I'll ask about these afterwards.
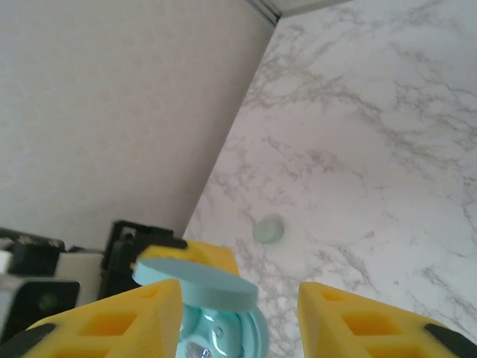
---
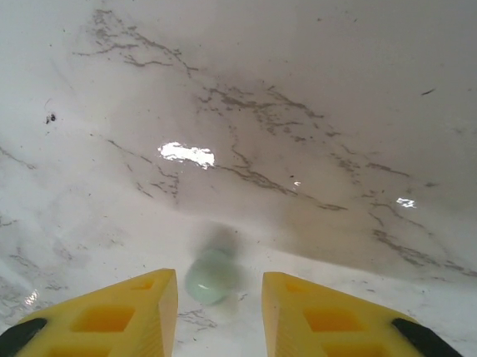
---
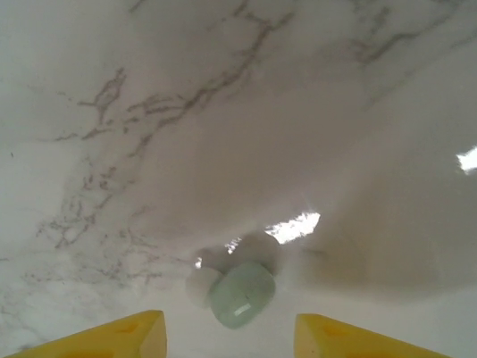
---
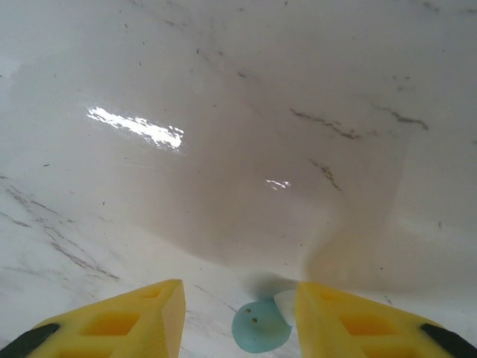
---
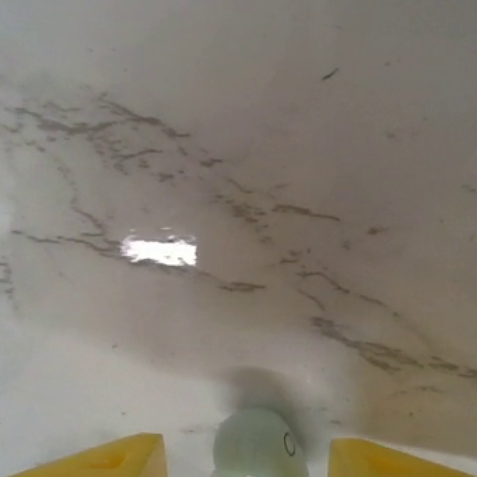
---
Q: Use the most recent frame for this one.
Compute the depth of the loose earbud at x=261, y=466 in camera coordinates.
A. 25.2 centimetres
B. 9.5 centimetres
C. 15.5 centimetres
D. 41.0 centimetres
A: B
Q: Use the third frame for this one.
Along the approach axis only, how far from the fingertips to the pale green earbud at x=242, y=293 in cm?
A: 0.7 centimetres
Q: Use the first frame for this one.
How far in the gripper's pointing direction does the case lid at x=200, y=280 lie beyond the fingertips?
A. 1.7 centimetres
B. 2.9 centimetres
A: A
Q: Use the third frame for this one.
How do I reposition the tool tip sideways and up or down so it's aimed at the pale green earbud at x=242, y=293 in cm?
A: 0.3 centimetres to the right, then 0.5 centimetres up
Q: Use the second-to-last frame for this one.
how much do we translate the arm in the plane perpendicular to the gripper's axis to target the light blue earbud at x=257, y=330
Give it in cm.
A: 0.6 centimetres to the right, then 1.3 centimetres down
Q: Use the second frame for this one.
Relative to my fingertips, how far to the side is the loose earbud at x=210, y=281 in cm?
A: 0.3 centimetres to the left
